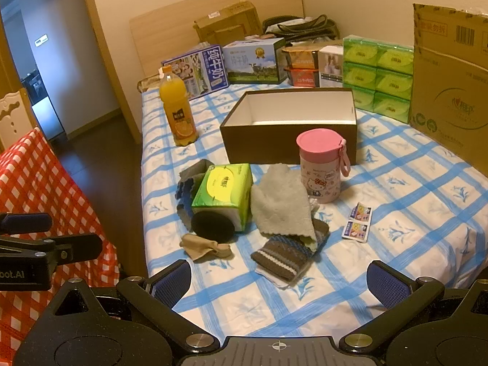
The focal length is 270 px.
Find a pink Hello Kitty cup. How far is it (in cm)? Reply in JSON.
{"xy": [322, 147], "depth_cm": 51.1}
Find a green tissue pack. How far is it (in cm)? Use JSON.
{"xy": [224, 191], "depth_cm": 52.9}
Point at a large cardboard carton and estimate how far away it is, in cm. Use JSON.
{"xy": [487, 76], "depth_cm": 43.9}
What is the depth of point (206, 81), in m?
1.174
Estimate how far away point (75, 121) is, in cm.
247.6
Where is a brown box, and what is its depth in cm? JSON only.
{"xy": [262, 127], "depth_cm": 64.0}
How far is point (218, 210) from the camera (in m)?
0.515
